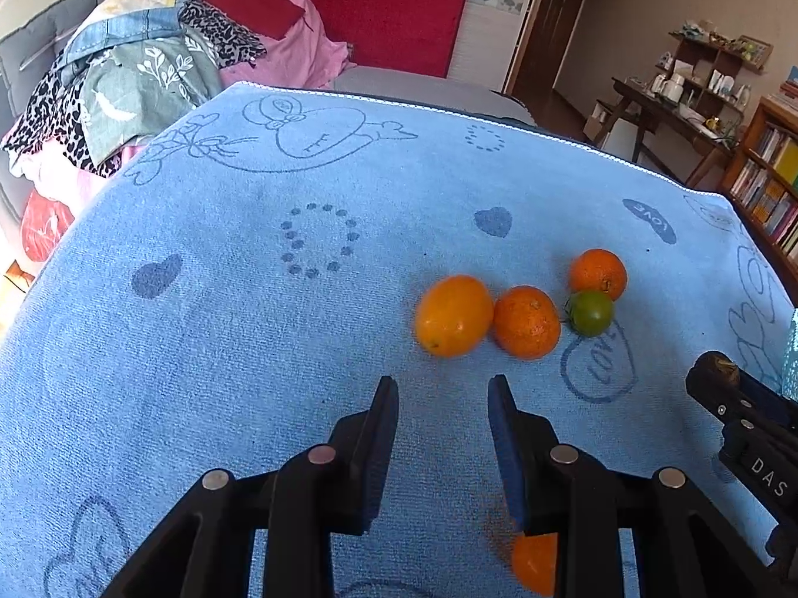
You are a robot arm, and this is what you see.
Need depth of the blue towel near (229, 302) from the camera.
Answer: The photo places the blue towel near (229, 302) at a depth of 6.6 inches.
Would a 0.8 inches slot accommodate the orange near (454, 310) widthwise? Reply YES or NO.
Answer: NO.
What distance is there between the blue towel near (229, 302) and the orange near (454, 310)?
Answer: Measured in 3D, the distance from the blue towel near (229, 302) to the orange near (454, 310) is 4.7 inches.
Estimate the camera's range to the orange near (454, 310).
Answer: The z-distance from the camera to the orange near (454, 310) is 6.6 inches.
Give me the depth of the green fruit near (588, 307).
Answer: The green fruit near (588, 307) has a depth from the camera of 8.0 inches.
